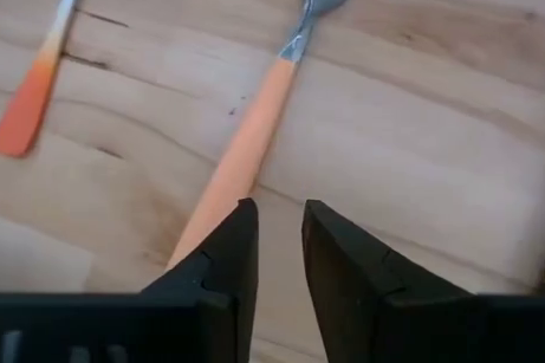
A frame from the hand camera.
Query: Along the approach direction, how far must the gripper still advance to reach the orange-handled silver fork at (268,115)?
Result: 6.3 cm
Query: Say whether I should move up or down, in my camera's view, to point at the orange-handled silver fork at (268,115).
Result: up
